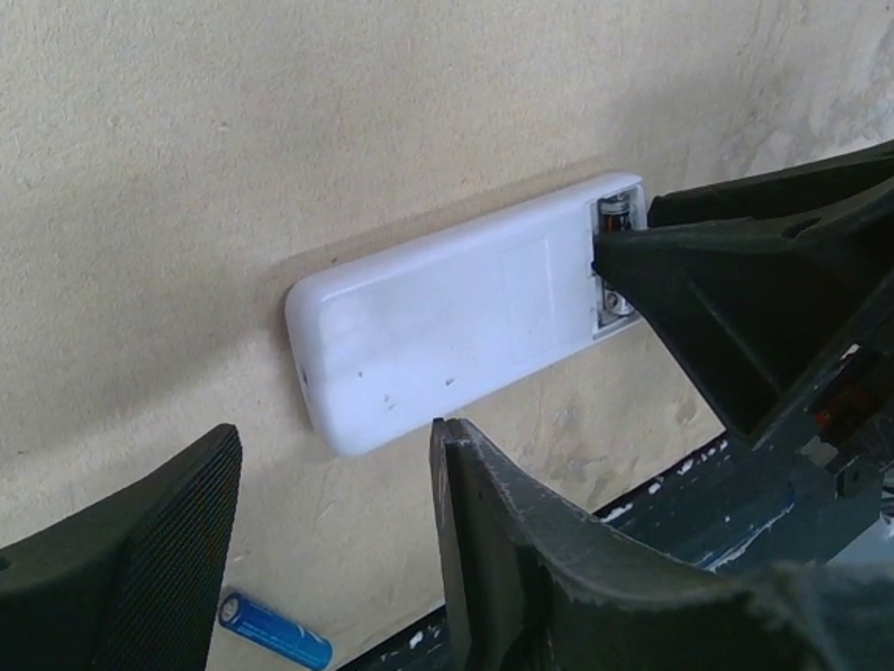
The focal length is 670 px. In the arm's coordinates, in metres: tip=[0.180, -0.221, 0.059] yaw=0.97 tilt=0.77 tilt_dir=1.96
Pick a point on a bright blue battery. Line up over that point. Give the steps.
Bright blue battery: pixel (247, 618)
Where the gripper would land: (267, 368)
Offset right in the picture ≈ -0.009 m
Offset up in the picture ≈ -0.075 m
Picture right, in the arm's axes = (cos(yaw), sin(yaw)) = (cos(0.97), sin(0.97)) = (0.565, 0.825)
Picture up, in the arm's axes = (-sin(yaw), cos(yaw)) = (-0.825, 0.565)
Move = offset right · picture right + offset up · picture up = -0.009 · (0.565, 0.825) + (-0.075) · (-0.825, 0.565) = (0.057, -0.050) m
Goal = tip + move = (0.180, -0.221) + (0.057, -0.050) = (0.237, -0.271) m
Length of the move = √(0.057² + (-0.050)²) = 0.076 m
Lined up to begin with (within 0.02 m)? 0.076 ≥ 0.02, so no
